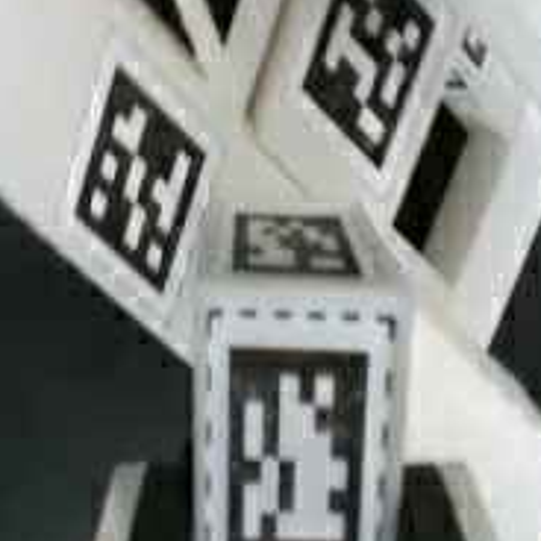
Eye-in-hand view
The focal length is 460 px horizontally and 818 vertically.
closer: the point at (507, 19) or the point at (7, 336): the point at (507, 19)
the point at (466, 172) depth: 20.0 cm
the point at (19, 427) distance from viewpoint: 20.7 cm
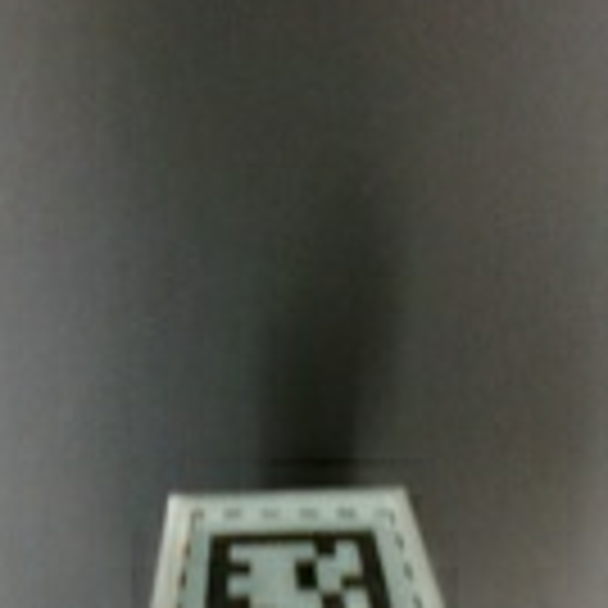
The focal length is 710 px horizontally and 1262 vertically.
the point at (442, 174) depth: 10.0 cm
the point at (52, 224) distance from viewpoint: 9.8 cm
